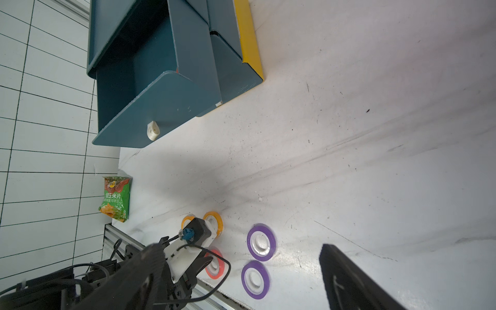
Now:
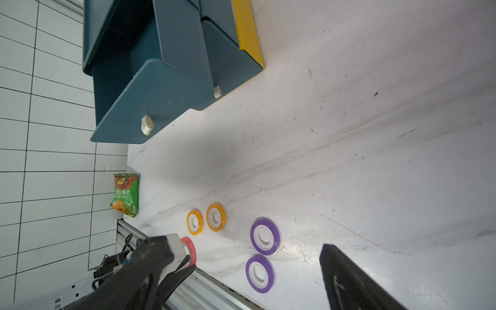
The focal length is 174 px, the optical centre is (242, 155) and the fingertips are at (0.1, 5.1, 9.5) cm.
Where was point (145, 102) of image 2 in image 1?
[154, 109]
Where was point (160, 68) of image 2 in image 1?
[175, 79]
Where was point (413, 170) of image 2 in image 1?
[401, 181]
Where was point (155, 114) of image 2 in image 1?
[161, 121]
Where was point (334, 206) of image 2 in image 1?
[329, 213]
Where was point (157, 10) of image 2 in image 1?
[174, 24]
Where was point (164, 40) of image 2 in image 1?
[180, 52]
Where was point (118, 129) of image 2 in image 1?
[124, 133]
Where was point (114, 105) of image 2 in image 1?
[123, 111]
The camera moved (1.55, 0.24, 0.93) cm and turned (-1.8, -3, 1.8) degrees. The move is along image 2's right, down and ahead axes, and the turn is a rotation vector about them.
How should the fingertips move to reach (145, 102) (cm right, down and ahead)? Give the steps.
Same point in image 1: (154, 109)
Lens distortion: small
Corrected for the turn = (154, 109) rotated by (1.8, 3, -1.8) degrees = (163, 107)
Parallax in x = 163 − 145 = 18 px
Pixels from centre = 163 − 242 = -79 px
Depth = (focal length × move right − pixels from centre × move ahead) ÷ parallax = (174 × 1.55 − (-79) × 0.93) ÷ 18 = (269.7 − (-73.47)) ÷ 18 = 343.17 ÷ 18 = 19.1 cm
Right of the camera ≈ -10.7 cm
Down from the camera ≈ -5.4 cm
Offset = (right, down, depth) − fingertips = (-10.7, -5.4, 19.1) − (0.1, 5.1, 9.5) = (-10.8, -10.5, 9.6) cm
If I closed now, would that point be between the fingertips? no
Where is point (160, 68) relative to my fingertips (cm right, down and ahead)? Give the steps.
Same point in image 1: (175, 79)
Lens distortion: small
Corrected for the turn = (175, 79) rotated by (1.8, 3, -1.8) degrees = (182, 76)
Parallax in x = 182 − 160 = 22 px
Pixels from centre = 182 − 242 = -60 px
Depth = (focal length × move right − pixels from centre × move ahead) ÷ parallax = (174 × 1.55 − (-60) × 0.93) ÷ 22 = (269.7 − (-55.8)) ÷ 22 = 325.5 ÷ 22 = 14.8 cm
Right of the camera ≈ -7.0 cm
Down from the camera ≈ -6.9 cm
Offset = (right, down, depth) − fingertips = (-7.0, -6.9, 14.8) − (0.1, 5.1, 9.5) = (-7.1, -12.0, 5.3) cm
If I closed now, would that point be between the fingertips? no
